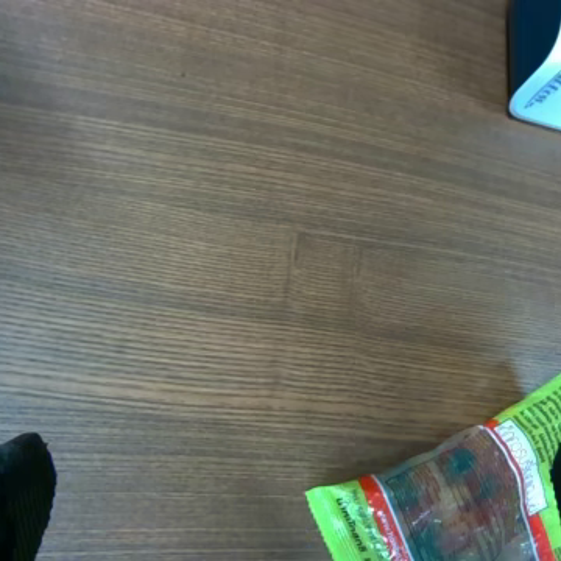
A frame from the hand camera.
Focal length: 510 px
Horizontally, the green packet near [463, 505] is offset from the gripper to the right.
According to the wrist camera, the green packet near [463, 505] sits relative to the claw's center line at 127 mm down.
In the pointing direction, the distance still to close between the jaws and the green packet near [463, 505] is 97 mm.
